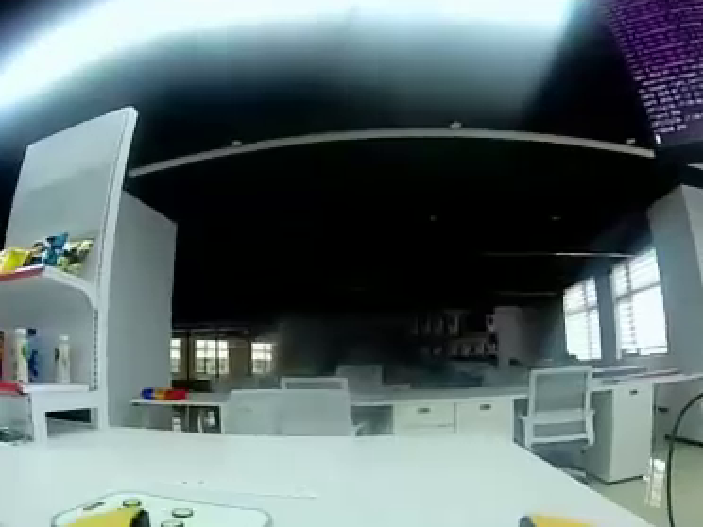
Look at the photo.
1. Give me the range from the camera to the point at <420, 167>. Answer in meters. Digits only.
3.64
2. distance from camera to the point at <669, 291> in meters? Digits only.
3.22
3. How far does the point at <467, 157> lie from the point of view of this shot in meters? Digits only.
3.46
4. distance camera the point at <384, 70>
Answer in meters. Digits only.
2.51
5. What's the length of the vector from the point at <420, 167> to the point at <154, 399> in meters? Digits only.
3.01
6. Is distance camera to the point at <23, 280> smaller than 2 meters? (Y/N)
Y
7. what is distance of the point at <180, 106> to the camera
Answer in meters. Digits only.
2.65
